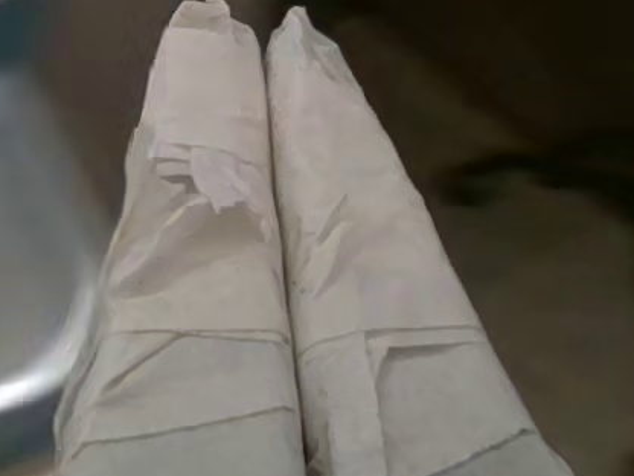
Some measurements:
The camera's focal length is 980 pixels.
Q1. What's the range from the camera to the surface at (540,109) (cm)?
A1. 222.3cm.

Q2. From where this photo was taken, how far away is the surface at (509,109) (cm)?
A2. 232.1cm.

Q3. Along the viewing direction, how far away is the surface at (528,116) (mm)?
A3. 2279mm.

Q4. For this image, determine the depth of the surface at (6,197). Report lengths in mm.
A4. 746mm.

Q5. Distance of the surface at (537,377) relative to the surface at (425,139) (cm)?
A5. 68.8cm.

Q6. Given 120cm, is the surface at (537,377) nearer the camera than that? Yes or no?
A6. No.

